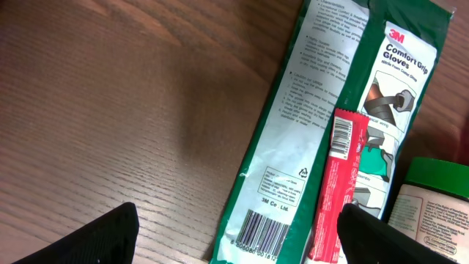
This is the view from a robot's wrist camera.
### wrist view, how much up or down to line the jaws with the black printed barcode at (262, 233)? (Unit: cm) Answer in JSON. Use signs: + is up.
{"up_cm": -8.5}

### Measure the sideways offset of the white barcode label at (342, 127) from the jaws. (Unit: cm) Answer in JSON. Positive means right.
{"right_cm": 8.7}

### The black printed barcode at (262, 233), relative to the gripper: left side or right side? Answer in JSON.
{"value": "right"}

